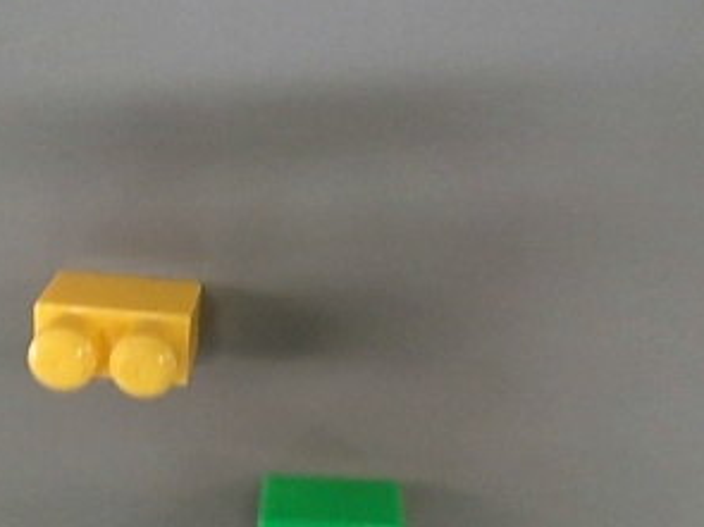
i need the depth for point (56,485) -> ~428 mm
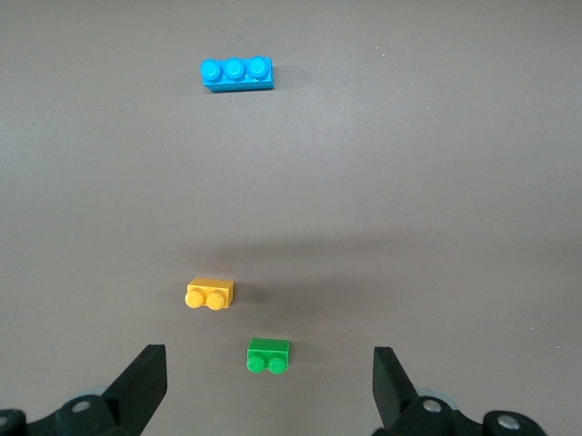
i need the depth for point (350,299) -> ~555 mm
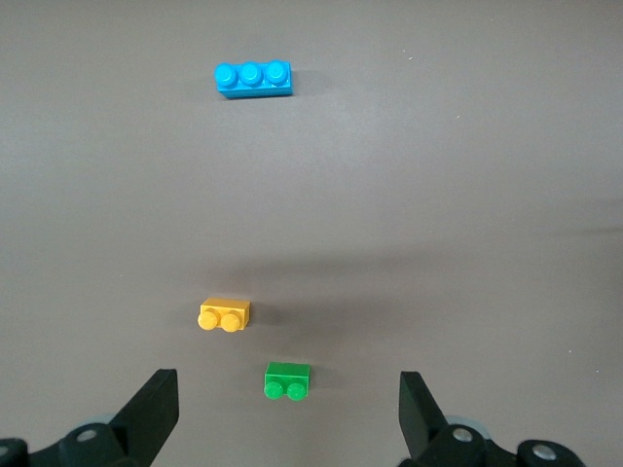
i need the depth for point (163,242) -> ~547 mm
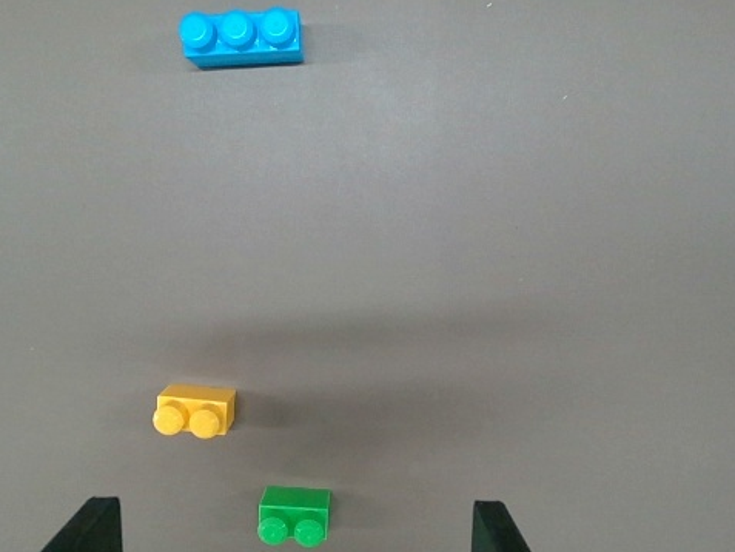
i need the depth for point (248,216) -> ~528 mm
